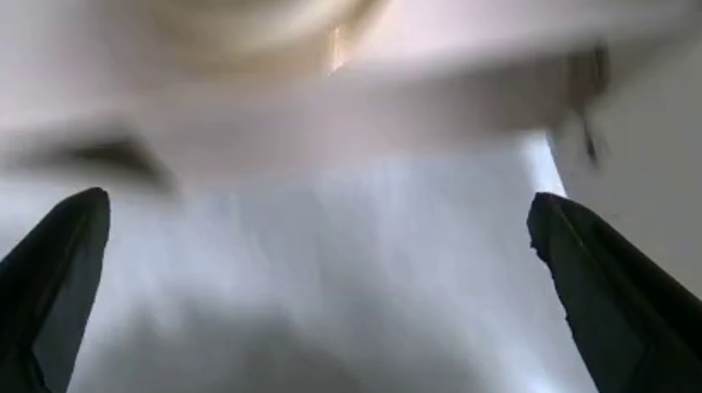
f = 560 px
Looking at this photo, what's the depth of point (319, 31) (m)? 0.278 m or so.
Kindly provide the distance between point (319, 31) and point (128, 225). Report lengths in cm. Looks like 53.9 cm.
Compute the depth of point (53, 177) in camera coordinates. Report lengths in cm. The camera is 38.3 cm from point (53, 177).
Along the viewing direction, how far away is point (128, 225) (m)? Approximately 0.720 m.
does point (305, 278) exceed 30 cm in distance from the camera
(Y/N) Y
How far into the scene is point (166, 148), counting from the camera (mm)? About 551 mm from the camera.
